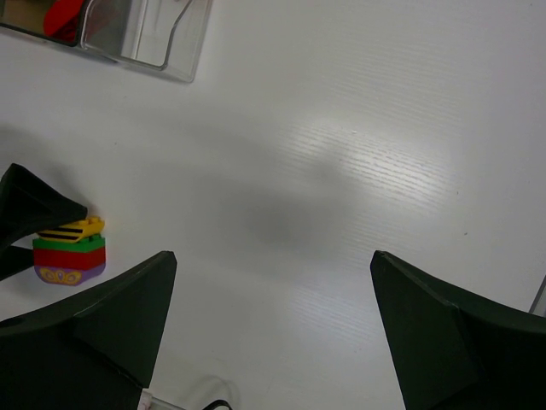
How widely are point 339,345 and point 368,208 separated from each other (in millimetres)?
148

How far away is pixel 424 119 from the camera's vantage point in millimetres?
311

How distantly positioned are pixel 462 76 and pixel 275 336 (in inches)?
12.43

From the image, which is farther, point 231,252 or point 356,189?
point 231,252

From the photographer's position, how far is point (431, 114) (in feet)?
1.01

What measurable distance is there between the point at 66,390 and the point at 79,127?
0.36 meters

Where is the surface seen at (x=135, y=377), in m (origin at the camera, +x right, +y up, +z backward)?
(-0.046, -0.053, -0.105)

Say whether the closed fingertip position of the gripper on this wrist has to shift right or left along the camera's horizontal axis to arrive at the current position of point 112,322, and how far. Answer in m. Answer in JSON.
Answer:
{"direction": "left", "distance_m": 0.043}

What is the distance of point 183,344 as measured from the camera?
0.38 m

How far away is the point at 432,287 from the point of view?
98 mm

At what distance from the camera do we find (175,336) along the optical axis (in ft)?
1.25

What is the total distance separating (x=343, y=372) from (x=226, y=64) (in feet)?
1.12

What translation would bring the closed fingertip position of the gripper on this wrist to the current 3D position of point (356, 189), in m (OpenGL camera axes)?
(0.078, 0.041, -0.180)

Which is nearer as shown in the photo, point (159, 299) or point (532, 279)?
point (159, 299)

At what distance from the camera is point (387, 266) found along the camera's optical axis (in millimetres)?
129

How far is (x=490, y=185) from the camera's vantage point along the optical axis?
0.31 metres

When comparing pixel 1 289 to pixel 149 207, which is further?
pixel 1 289

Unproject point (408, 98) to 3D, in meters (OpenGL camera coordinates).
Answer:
(0.120, 0.103, -0.310)

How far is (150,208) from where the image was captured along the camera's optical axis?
0.36 m

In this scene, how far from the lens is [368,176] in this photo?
0.33 metres

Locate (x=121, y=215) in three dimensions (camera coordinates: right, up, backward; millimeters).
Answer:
(-174, -7, -369)

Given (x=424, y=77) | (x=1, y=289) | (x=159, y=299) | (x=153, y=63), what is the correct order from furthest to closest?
(x=1, y=289)
(x=153, y=63)
(x=424, y=77)
(x=159, y=299)

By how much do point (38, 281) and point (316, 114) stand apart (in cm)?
37.7

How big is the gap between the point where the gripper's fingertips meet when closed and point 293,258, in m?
0.20

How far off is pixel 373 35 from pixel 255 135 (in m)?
0.14

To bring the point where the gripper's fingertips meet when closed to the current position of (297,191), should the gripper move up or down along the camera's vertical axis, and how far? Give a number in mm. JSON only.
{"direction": "up", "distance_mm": 39}

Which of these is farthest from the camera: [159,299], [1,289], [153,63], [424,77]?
[1,289]
